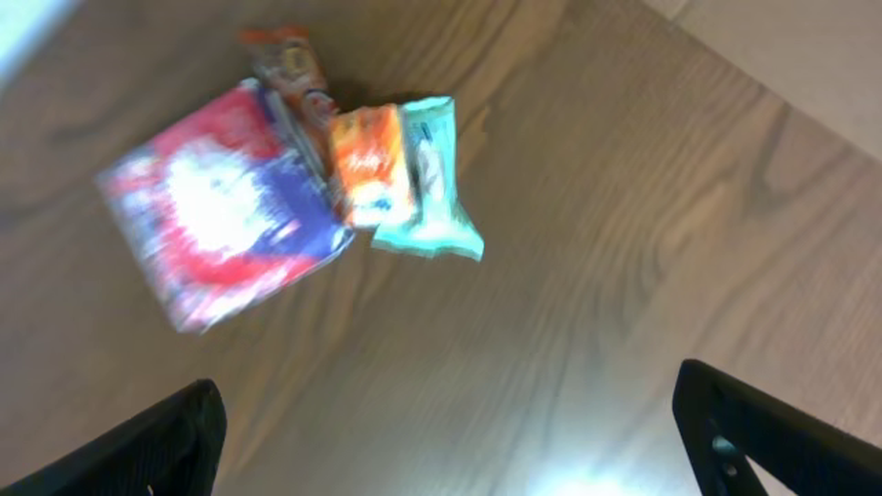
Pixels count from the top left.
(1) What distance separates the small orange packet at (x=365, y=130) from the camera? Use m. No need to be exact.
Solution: 0.30
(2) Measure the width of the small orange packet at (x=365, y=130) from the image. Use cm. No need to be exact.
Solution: 5
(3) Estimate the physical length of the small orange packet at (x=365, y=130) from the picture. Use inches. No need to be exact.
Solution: 3
